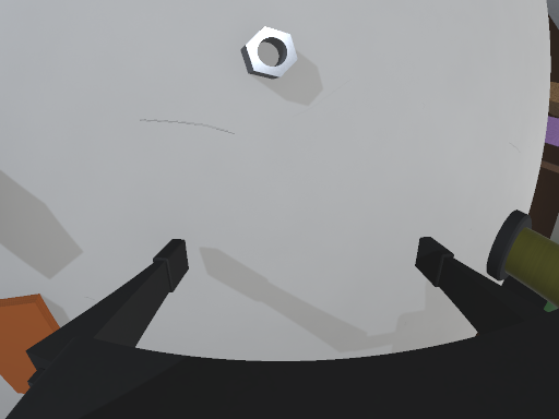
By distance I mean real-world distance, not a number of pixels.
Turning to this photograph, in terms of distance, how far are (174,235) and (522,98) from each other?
12.76 inches

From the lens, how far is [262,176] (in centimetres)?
12.5

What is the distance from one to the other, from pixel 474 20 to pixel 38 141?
0.276m

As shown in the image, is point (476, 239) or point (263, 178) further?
point (476, 239)

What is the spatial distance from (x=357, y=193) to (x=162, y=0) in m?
0.135

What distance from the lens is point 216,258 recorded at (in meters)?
0.132

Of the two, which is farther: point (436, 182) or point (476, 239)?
point (476, 239)

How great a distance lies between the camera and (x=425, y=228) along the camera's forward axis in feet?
0.595

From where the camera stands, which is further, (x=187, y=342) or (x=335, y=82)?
(x=187, y=342)

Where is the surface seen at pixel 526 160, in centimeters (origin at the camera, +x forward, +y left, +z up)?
(22.2, -28.4, 5.6)

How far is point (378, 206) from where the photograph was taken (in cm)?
15.7

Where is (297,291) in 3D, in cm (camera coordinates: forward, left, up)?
(15.9, -1.1, -4.9)

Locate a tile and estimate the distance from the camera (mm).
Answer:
(20, 335), 96 mm

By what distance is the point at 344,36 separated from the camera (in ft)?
0.369

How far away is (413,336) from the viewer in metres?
0.243

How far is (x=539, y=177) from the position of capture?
1.659m

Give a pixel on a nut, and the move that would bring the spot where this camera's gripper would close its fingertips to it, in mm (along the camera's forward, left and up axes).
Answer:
[278, 44], offset (-14, 11, 88)

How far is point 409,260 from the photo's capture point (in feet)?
0.616

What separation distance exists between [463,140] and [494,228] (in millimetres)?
136
